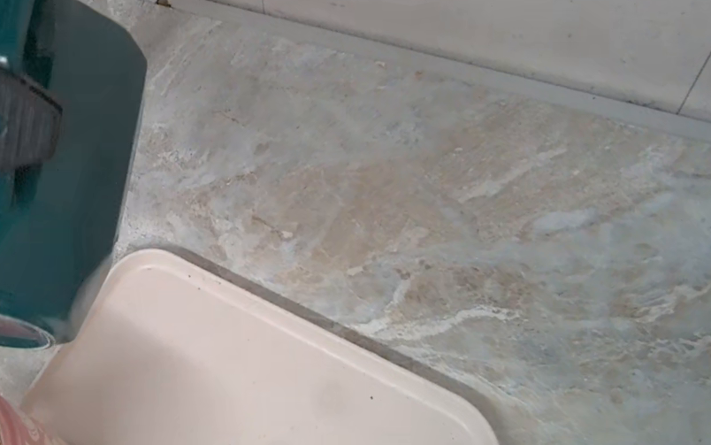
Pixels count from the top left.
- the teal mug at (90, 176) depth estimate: 0.190 meters
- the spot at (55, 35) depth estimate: 0.185 meters
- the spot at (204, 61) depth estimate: 0.538 meters
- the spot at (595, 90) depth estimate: 0.525 meters
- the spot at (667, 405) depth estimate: 0.383 meters
